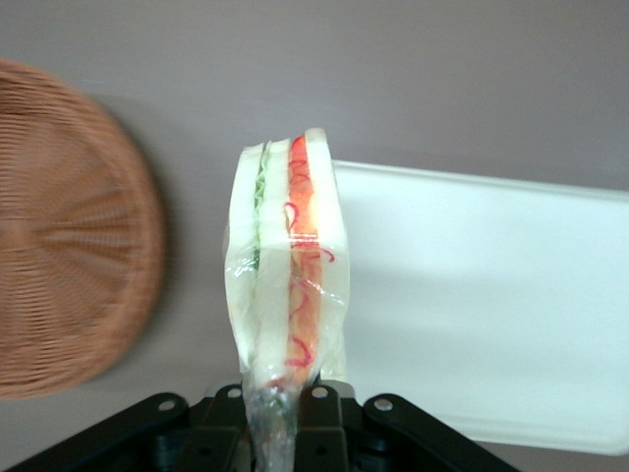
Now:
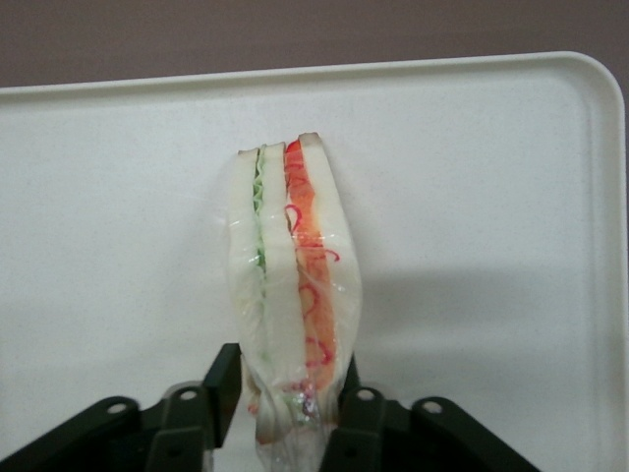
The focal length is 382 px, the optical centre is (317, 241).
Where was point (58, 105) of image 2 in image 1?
[384, 175]
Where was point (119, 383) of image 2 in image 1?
[380, 334]
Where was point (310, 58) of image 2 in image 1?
[529, 175]
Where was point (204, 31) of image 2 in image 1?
[474, 148]
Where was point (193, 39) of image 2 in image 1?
[467, 152]
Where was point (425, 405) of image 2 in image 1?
on the gripper
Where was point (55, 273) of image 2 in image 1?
[359, 268]
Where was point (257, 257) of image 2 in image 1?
moved
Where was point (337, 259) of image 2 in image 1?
moved
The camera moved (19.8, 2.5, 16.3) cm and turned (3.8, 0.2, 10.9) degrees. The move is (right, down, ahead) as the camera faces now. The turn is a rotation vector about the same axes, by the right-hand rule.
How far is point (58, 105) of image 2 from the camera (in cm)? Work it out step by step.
Same point in image 1: (384, 175)
Lens distortion: small
With the camera's turn undone = (384, 175) rotated by (-3.8, -0.2, -10.9) degrees = (371, 190)
Shift in x = 371 - 58 = 313 px
Pixels from centre = 371 - 317 = 54 px
Depth = (focal length × move right - pixels from centre × move ahead) / shift = (382 × 19.8 - 54 × 16.3) / 313 = (7563.6 - 880.2) / 313 = 6683.4 / 313 = 21.4 cm
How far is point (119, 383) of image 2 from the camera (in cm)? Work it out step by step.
Same point in image 1: (380, 334)
Lens distortion: small
With the camera's turn undone = (380, 334) rotated by (-3.8, -0.2, -10.9) degrees = (399, 347)
Shift in x = 399 - 119 = 280 px
Pixels from centre = 399 - 317 = 82 px
Depth = (focal length × move right - pixels from centre × move ahead) / shift = (382 × 19.8 - 82 × 16.3) / 280 = (7563.6 - 1336.6) / 280 = 6227 / 280 = 22.2 cm
